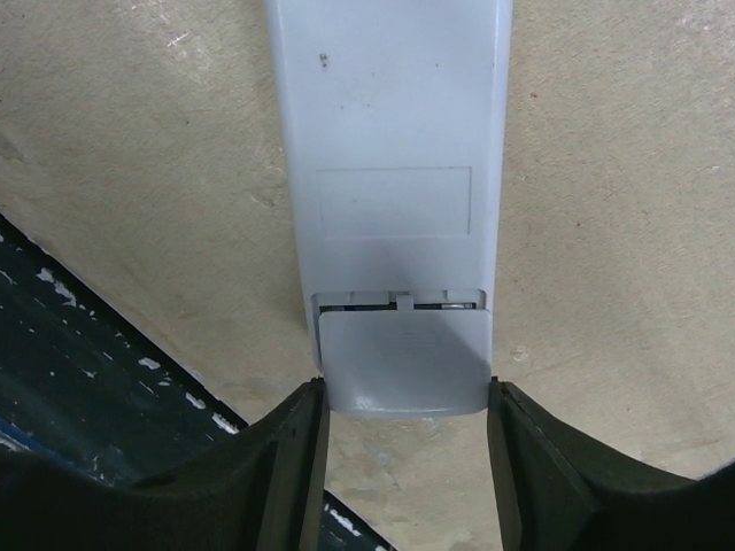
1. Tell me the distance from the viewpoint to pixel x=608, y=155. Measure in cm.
About 13.2 centimetres.
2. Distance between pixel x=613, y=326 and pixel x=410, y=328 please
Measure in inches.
Just about 3.0 inches.
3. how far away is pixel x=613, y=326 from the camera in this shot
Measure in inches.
6.2 inches from the camera.
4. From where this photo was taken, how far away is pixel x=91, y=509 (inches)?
Pixel x=91, y=509 sits about 1.7 inches away.
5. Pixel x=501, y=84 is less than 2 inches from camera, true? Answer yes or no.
no
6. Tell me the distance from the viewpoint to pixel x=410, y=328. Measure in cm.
Somewhere near 12.9 centimetres.
